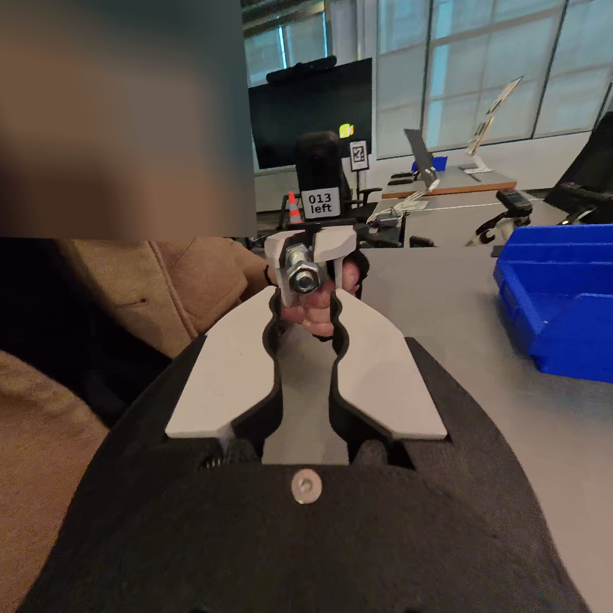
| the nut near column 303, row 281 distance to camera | 14.5 cm |
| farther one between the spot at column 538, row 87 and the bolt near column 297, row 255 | the spot at column 538, row 87 |
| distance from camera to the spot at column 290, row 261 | 15.4 cm |
